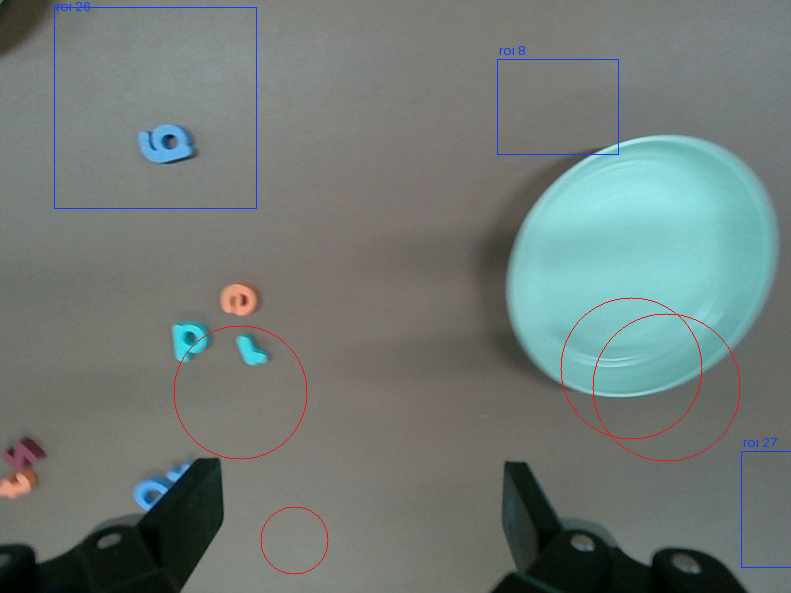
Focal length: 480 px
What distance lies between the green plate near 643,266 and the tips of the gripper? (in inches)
around 11.8in
